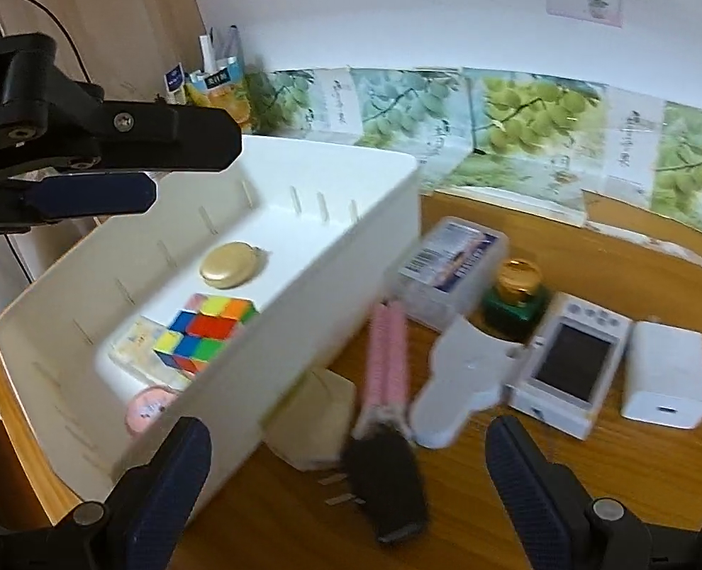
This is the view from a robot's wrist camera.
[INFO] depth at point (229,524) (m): 0.22
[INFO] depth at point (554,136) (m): 0.41
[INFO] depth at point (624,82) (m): 0.32
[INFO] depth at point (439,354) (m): 0.27
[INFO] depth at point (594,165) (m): 0.40
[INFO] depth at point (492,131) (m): 0.45
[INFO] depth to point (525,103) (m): 0.40
